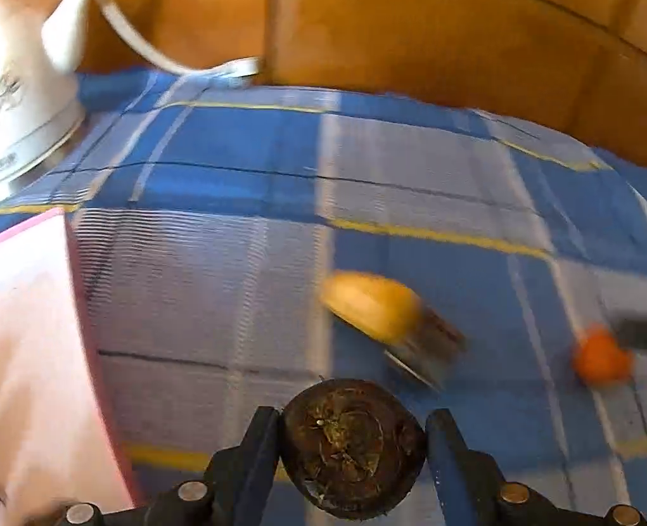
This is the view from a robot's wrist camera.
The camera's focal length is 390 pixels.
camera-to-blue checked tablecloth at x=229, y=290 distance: 8 in
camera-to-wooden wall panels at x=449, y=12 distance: 14 in
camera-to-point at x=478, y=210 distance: 11 in
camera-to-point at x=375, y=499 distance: 4 in
